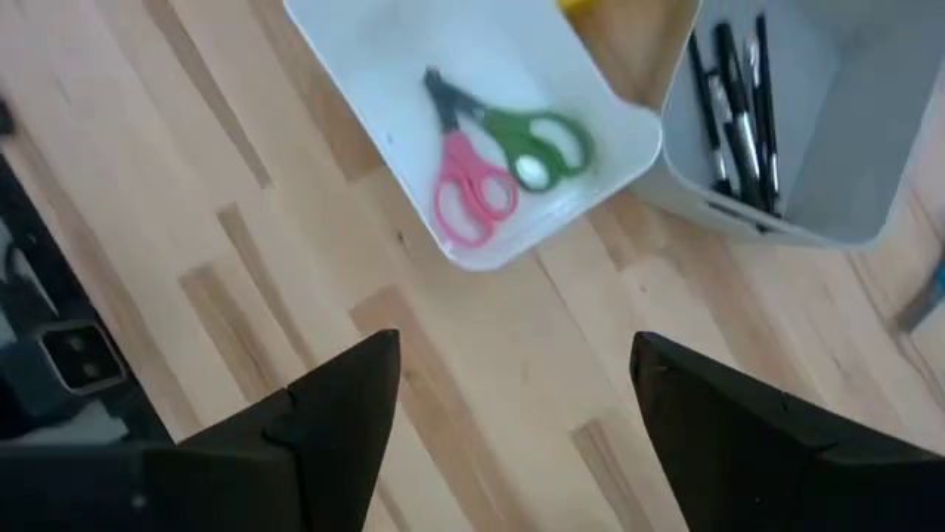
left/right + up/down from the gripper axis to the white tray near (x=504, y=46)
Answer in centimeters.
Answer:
right by 1.1 cm; up by 8.3 cm
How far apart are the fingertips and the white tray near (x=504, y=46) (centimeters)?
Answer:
approx. 28.3 cm
